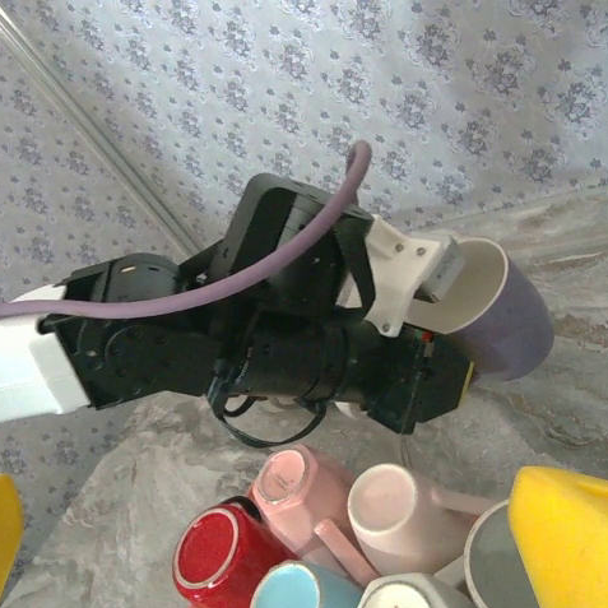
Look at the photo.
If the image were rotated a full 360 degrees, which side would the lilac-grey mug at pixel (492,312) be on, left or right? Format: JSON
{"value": "right"}
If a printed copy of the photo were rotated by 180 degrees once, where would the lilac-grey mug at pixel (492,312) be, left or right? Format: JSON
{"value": "left"}
